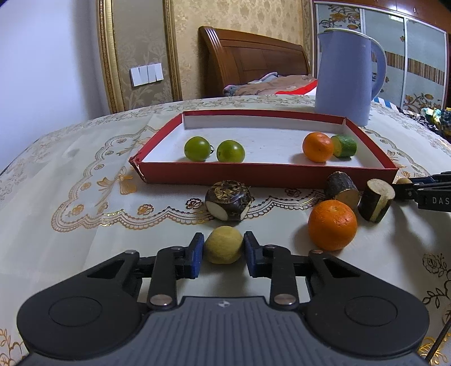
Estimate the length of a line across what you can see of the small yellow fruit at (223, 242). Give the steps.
Real size ≈ 2.7 cm
Endpoints: (221, 264), (225, 225)
Size in pixels = √((225 - 221)² + (264 - 225)²) = 39 px
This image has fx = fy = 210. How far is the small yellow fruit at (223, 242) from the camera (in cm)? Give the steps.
Depth = focal length · real size / size in pixels = 210 · 2.7 / 39 = 14.5 cm
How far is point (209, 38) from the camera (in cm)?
100.4
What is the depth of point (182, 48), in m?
0.973
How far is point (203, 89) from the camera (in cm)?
119.8
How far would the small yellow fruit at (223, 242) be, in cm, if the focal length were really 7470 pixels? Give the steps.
Depth = focal length · real size / size in pixels = 7470 · 2.7 / 39 = 517.2 cm
